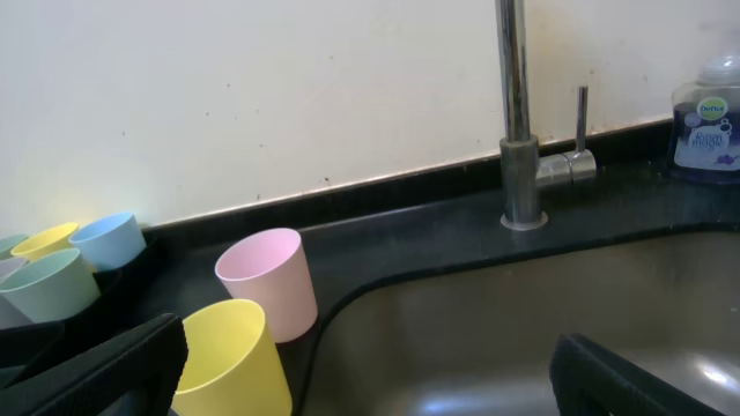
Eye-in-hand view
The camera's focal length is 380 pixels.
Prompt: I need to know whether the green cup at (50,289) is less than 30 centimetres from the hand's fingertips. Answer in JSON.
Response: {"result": false}

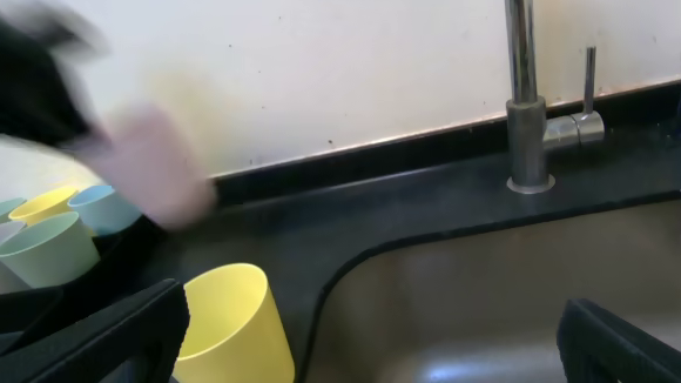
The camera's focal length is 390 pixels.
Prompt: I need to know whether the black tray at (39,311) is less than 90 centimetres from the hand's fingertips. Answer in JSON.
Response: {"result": true}

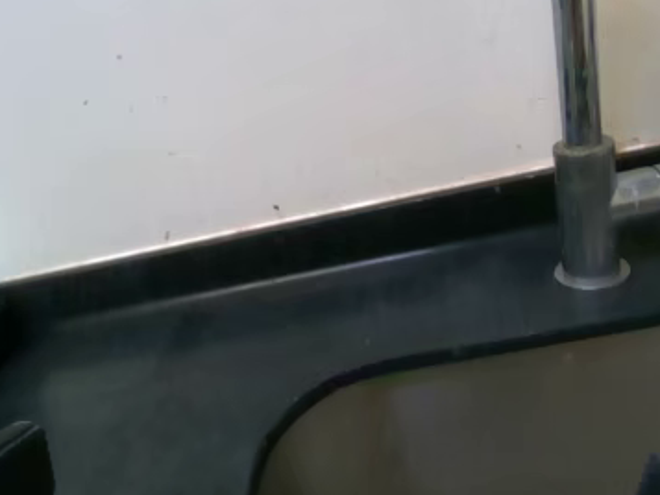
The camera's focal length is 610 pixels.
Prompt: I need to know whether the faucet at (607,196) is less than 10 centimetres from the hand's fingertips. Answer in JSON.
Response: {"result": false}

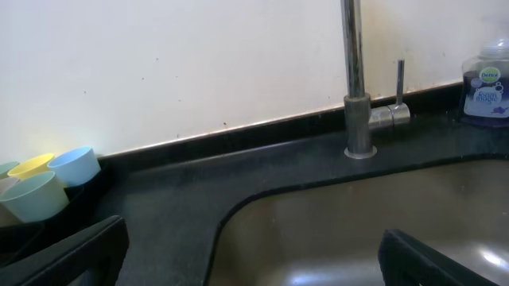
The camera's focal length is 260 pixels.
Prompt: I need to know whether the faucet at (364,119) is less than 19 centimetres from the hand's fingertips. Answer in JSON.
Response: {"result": false}

